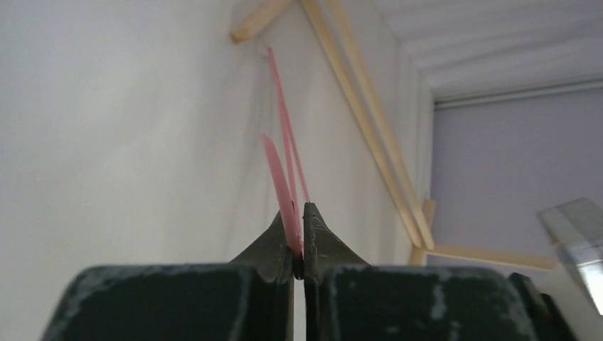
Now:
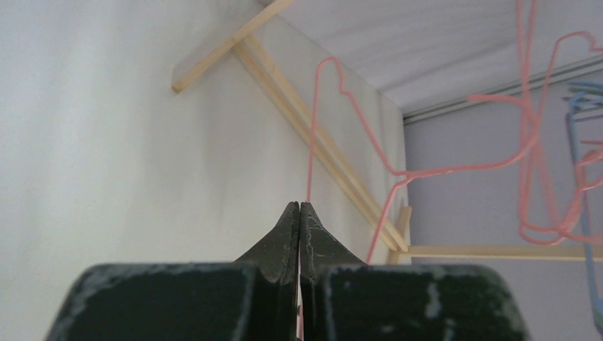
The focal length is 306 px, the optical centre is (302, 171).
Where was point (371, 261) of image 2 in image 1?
[393, 256]
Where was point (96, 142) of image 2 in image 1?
[134, 98]
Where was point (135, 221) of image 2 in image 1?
[179, 213]
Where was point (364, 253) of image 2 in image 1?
[389, 247]
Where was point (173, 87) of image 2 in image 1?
[232, 35]
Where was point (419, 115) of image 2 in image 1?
[451, 102]
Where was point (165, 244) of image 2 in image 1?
[212, 243]
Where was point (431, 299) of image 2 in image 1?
on the gripper
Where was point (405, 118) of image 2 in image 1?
[436, 103]
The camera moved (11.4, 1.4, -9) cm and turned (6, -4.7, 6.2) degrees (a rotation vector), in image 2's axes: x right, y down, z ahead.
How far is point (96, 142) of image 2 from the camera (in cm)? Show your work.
Match in image 1: (134, 98)
Lens distortion: small
Without the rotation = (134, 98) rotated by (-6, 4.7, -6.2) degrees = (163, 149)
Disparity in x = 163 - 96 = 67 px
Pixels from centre = 163 - 302 = -139 px
Depth = (focal length * move right - pixels from centre * move ahead) / disparity = (306 * 11.4 - (-139) * (-9)) / 67 = (3488.4 - 1251) / 67 = 2237.4 / 67 = 33.4 cm
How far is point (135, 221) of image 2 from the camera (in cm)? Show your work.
Match in image 1: (179, 213)
Lens distortion: small
Without the rotation = (179, 213) rotated by (-6, 4.7, -6.2) degrees = (212, 256)
Disparity in x = 212 - 135 = 77 px
Pixels from centre = 212 - 302 = -90 px
Depth = (focal length * move right - pixels from centre * move ahead) / disparity = (306 * 11.4 - (-90) * (-9)) / 77 = (3488.4 - 810) / 77 = 2678.4 / 77 = 34.8 cm
